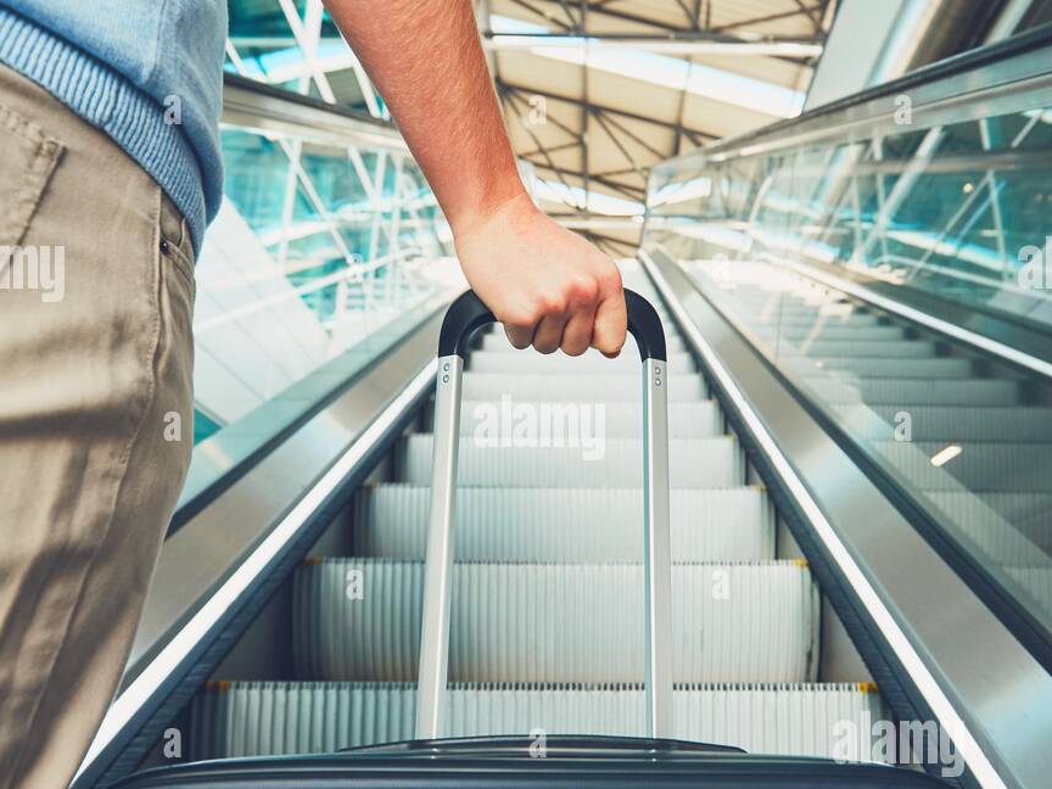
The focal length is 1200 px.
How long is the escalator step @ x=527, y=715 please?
It comes to about 0.85 m.
